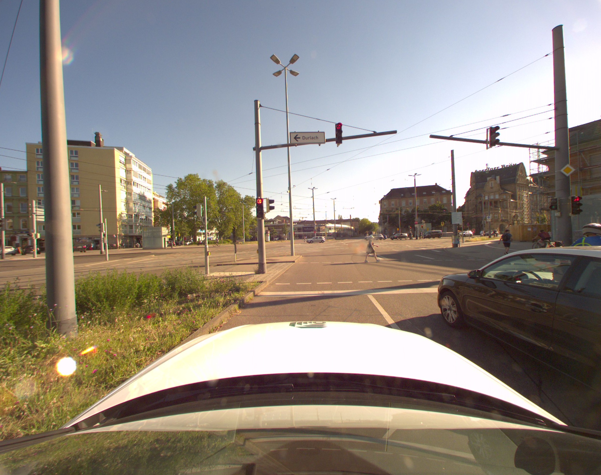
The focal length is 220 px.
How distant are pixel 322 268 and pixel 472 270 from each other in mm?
7681

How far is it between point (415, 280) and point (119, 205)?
65782mm

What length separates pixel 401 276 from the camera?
8439mm

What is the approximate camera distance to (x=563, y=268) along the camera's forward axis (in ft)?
7.08

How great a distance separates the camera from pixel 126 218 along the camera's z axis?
55.5 metres

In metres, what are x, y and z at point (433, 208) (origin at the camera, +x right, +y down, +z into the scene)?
(43.37, -9.22, 76.04)

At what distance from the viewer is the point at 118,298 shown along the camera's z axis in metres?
4.84

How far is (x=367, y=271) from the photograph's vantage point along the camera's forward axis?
967 cm

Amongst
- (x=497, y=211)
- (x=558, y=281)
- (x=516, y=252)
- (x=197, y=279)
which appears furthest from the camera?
(x=497, y=211)

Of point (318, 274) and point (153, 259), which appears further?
point (153, 259)

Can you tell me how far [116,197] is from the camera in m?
51.8

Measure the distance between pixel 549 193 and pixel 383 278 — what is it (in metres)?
34.2

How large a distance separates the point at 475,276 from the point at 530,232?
33.9 meters

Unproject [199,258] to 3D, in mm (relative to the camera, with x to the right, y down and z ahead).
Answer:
(-8627, 1834, 18452)

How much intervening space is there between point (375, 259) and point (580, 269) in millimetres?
11555

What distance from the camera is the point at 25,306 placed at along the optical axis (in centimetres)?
374

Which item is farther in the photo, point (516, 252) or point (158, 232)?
point (158, 232)

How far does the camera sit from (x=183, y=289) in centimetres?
590

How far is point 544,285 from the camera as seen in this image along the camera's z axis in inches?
92.0

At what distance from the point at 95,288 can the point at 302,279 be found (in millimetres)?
5515

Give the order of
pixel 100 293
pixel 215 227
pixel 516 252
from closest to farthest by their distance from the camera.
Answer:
pixel 516 252 < pixel 100 293 < pixel 215 227

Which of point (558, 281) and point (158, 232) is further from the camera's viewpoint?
point (158, 232)

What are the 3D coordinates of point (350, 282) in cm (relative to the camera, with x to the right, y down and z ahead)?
(151, 149, 736)
